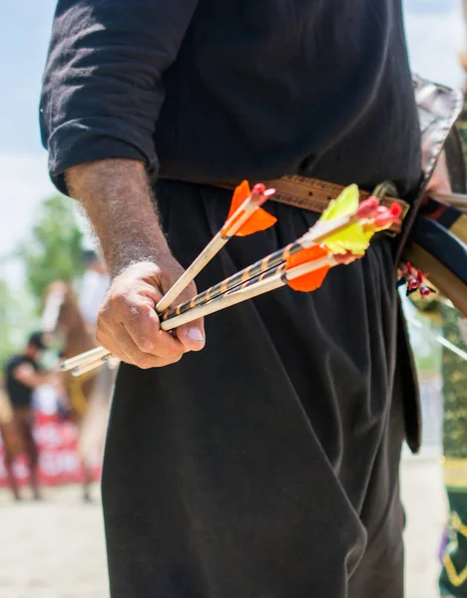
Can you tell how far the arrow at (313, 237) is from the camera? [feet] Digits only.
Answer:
5.3
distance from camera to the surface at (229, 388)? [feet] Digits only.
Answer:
7.0
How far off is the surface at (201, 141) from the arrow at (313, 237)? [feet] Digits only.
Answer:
1.9
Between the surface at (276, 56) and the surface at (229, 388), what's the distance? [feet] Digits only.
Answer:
1.8
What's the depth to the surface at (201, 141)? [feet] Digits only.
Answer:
7.1
